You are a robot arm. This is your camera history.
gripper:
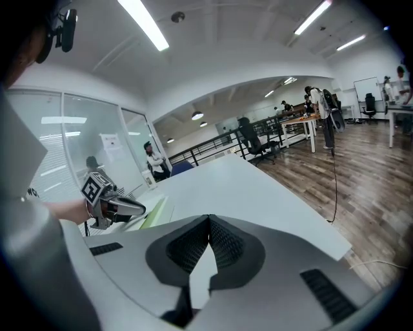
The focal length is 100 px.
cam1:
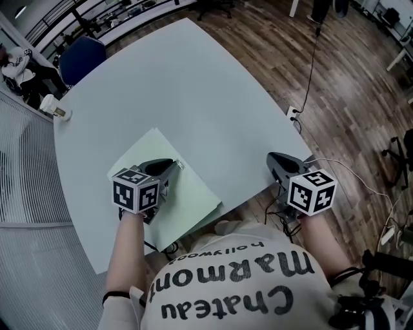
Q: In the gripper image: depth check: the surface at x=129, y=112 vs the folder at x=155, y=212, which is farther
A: the surface at x=129, y=112
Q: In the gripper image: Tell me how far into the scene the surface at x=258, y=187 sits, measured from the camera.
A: 31cm
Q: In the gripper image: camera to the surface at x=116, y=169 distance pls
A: 107cm
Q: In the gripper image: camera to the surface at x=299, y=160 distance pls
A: 150cm
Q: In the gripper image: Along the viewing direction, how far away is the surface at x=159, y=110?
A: 221cm
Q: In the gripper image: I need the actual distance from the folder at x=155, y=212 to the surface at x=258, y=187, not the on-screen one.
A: 38cm
